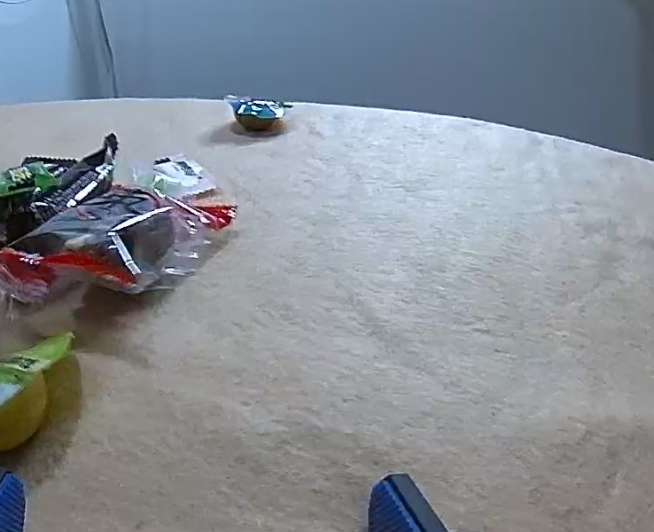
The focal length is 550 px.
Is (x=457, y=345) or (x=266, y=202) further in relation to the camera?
(x=266, y=202)

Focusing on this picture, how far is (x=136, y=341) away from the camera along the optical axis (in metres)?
0.165

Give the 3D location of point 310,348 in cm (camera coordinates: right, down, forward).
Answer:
(-0.5, 2.5, 16.7)

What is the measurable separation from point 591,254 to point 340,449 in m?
0.158

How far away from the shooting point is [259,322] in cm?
17.6

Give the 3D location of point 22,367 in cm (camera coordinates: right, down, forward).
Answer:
(-7.7, 2.5, 12.2)

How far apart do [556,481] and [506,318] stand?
0.223 feet

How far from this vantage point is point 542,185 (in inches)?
11.17

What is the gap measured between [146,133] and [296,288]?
189mm

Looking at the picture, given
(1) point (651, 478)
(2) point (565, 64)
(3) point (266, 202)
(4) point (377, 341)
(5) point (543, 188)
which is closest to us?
(1) point (651, 478)

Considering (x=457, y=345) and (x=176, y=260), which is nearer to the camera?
(x=457, y=345)

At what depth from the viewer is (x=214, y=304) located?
18.3 centimetres

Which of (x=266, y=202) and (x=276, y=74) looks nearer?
(x=266, y=202)

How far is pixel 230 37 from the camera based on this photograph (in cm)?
75.6

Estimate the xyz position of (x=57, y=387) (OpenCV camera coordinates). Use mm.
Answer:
(-79, 35, 144)

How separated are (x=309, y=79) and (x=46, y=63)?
38.5cm

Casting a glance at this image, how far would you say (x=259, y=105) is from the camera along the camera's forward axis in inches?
12.57

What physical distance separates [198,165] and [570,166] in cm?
22.1

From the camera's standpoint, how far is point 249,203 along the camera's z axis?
0.811 feet

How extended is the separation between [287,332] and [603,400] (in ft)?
0.345

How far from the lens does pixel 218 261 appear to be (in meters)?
0.206

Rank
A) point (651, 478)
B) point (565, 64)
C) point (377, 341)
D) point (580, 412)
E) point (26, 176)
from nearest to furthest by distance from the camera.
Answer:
point (651, 478) → point (580, 412) → point (377, 341) → point (26, 176) → point (565, 64)

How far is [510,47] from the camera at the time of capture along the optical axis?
70.0cm
